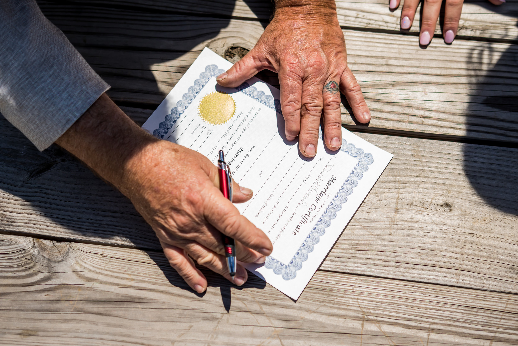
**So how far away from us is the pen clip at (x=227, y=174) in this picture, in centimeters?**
That's 38.2 centimeters.

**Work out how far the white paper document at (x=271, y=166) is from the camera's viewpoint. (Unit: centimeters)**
Depth: 41.7 centimeters.

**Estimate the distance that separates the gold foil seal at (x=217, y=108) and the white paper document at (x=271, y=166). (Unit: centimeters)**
Roughly 10.4 centimeters in a straight line.

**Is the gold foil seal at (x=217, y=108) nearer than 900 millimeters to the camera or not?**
Yes.

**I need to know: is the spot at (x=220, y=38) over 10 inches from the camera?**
Yes.

